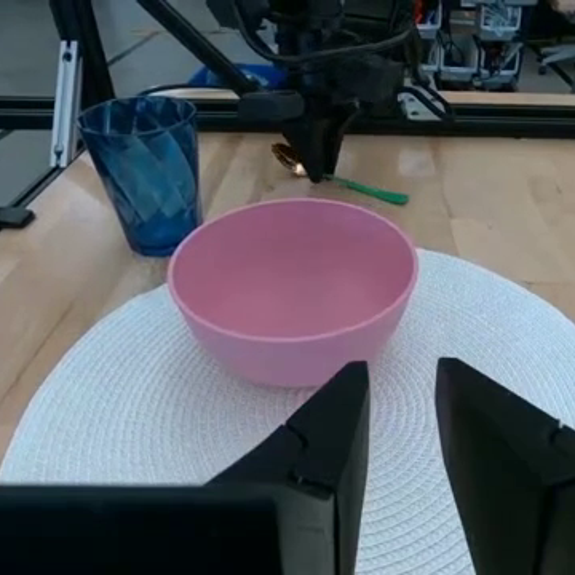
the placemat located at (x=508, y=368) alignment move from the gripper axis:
Right 4 inches; down 4 inches
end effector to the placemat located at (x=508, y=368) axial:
8 inches
